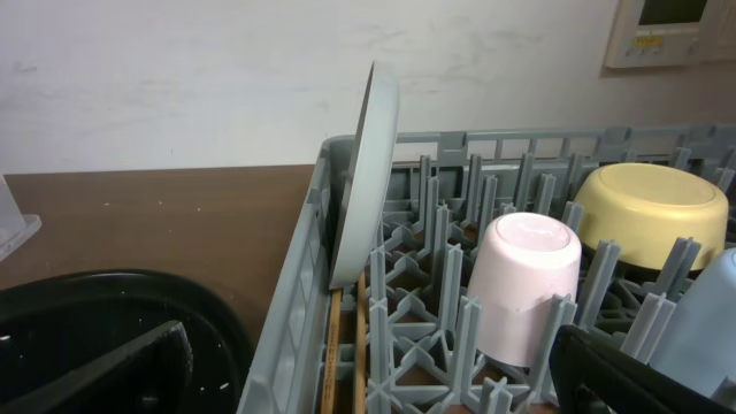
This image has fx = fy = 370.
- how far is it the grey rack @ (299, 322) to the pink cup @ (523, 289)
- Estimated: 13.6 centimetres.
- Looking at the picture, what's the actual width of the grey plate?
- Maybe 2.3 centimetres.
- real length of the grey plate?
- It measures roughly 15.0 centimetres.
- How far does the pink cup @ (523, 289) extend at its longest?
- I make the pink cup @ (523, 289) about 10.0 centimetres.
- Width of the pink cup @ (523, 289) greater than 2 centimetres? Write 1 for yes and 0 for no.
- 1
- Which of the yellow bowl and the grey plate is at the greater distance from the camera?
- The farther one is the yellow bowl.
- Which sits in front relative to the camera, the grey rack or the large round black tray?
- I'd say the grey rack.
